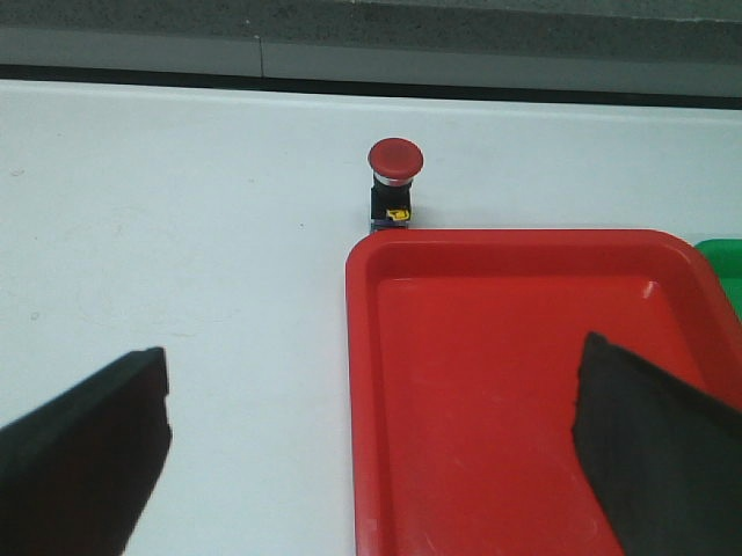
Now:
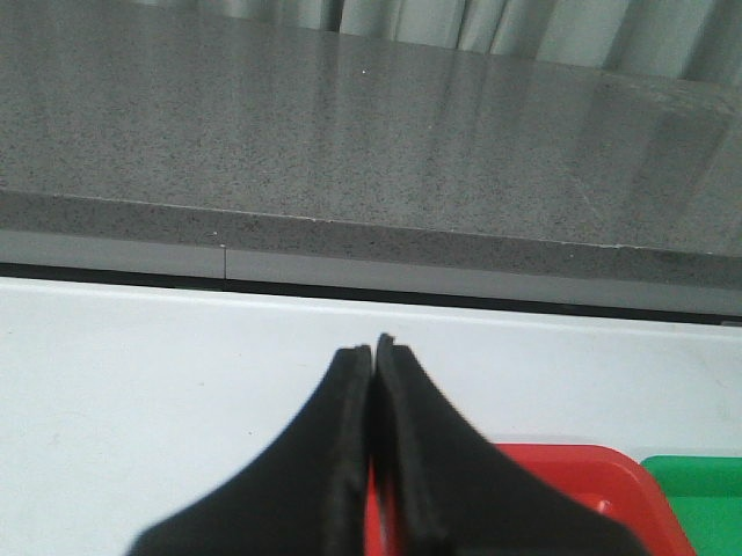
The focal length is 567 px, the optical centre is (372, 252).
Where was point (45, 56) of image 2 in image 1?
out of view
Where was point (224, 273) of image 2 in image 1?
[260, 70]
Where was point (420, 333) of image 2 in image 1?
[468, 129]
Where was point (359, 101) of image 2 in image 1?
out of view
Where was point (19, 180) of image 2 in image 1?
out of view
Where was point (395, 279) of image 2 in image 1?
[443, 71]
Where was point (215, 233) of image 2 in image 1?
[247, 22]
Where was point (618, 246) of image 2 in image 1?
[697, 19]
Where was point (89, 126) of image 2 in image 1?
out of view
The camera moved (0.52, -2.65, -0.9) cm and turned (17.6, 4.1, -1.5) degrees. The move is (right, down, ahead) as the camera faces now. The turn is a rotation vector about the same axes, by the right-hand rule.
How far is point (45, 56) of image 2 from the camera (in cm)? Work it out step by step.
In image 1: out of view, so can't triangulate
Depth by eye ≈ 73.3 cm
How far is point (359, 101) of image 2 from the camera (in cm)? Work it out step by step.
In image 1: out of view, so can't triangulate
Depth by eye ≈ 78.5 cm
